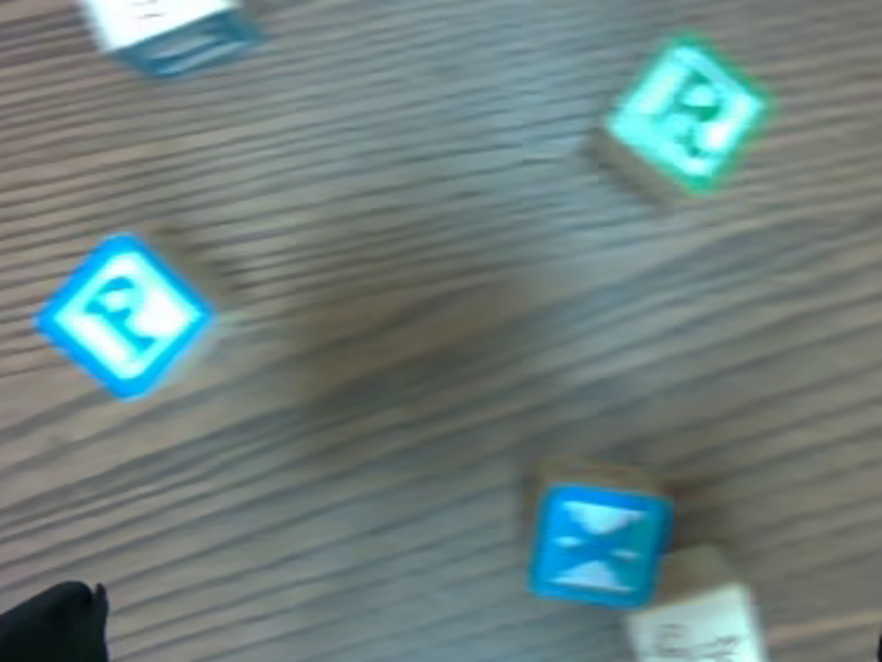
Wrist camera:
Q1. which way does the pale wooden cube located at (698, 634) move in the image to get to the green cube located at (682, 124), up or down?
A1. up

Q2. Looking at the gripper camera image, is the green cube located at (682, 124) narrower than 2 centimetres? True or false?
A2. false

